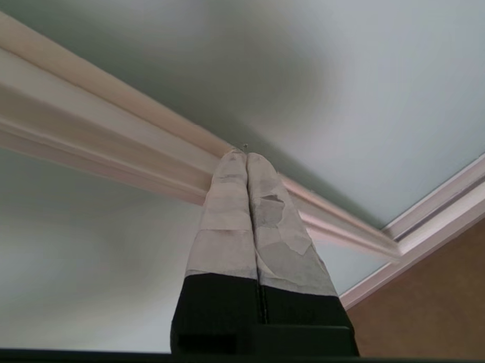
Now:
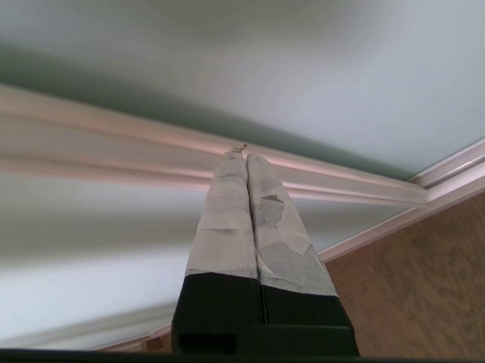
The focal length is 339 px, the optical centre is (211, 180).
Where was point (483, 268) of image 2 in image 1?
out of view
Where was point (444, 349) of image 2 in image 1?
out of view
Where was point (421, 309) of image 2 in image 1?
out of view
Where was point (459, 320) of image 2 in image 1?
out of view
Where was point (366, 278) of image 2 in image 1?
out of view
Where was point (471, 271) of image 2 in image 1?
out of view
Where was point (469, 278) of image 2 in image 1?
out of view
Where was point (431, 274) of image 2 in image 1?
out of view
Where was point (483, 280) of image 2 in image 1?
out of view
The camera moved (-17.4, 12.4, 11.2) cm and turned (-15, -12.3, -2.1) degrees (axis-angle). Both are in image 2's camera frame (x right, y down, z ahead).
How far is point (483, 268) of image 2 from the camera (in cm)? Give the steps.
In image 1: out of view, so can't triangulate
Depth ≈ 52.3 cm
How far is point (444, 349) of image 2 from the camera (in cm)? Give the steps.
In image 1: out of view, so can't triangulate
Depth ≈ 54.8 cm
